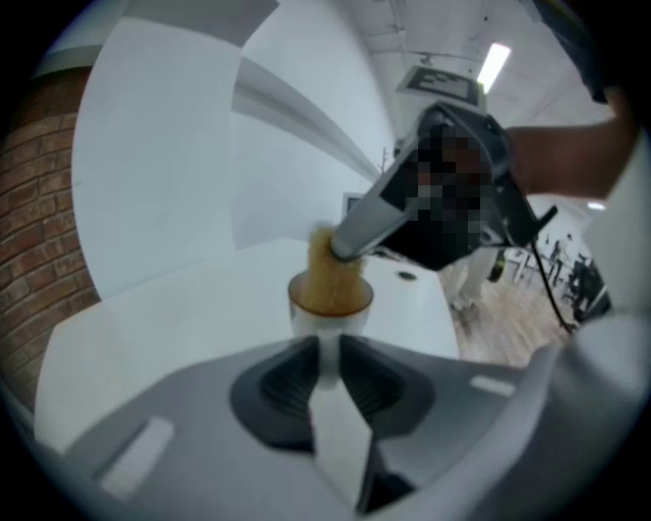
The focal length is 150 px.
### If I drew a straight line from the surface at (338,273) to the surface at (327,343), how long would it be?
About 2.1 inches, straight-line.

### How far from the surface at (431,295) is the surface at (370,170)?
That's roughly 97.9 inches.

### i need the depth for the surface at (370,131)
58.3 inches, roughly.

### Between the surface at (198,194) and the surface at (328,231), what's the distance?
About 17.1 inches apart.

